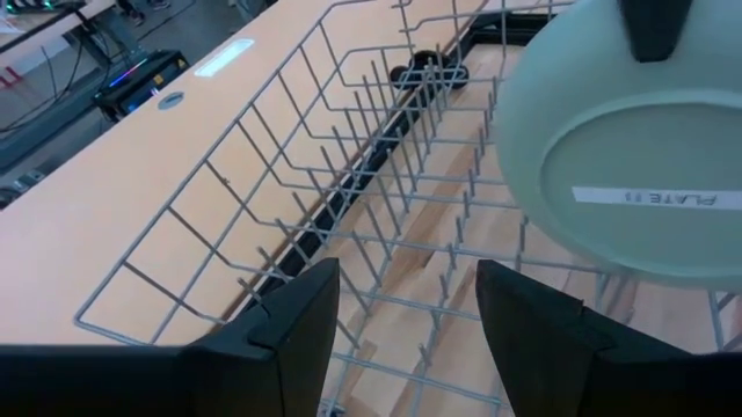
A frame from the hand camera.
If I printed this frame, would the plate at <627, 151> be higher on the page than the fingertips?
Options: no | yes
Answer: yes
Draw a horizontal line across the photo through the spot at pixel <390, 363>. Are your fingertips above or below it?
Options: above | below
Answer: above
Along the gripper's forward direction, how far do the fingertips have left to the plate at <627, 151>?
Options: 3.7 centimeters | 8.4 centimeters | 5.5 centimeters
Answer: 8.4 centimeters
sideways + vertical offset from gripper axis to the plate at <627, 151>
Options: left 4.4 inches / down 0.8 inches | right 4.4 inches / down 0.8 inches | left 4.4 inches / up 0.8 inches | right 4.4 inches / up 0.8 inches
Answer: right 4.4 inches / up 0.8 inches
